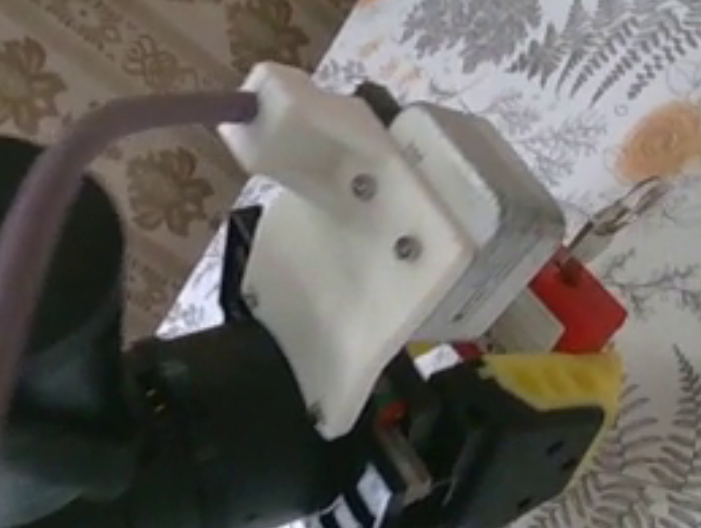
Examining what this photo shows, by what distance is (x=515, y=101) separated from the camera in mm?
536

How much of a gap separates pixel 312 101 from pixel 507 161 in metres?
0.04

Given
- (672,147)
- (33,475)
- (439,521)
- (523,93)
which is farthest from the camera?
(523,93)

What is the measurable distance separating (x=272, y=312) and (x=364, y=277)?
4.1cm

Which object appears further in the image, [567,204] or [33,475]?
[567,204]

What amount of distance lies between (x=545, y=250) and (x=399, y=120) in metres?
0.04

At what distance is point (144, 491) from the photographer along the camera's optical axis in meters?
0.24

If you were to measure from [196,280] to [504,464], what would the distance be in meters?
0.46

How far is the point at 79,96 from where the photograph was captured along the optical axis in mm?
755

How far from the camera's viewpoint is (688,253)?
15.51 inches

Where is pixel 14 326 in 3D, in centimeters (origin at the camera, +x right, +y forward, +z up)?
(-5.5, 16.8, -1.0)

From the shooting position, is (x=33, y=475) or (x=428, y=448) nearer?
(x=33, y=475)

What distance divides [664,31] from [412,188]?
292 millimetres

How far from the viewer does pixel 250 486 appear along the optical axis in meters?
0.26

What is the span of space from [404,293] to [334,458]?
6.1cm

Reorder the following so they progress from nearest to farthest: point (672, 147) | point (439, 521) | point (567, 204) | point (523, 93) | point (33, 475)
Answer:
point (33, 475)
point (439, 521)
point (672, 147)
point (567, 204)
point (523, 93)

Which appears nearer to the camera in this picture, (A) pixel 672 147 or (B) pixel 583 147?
(A) pixel 672 147

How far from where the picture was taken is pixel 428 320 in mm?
232

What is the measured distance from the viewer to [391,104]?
0.24 m

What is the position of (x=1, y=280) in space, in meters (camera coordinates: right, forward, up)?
(-0.057, 0.169, -0.003)

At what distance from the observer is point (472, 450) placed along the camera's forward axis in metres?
0.27

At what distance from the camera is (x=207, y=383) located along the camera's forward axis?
0.26m

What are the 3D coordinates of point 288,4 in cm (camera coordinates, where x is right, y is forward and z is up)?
(-4.9, 82.6, 20.2)
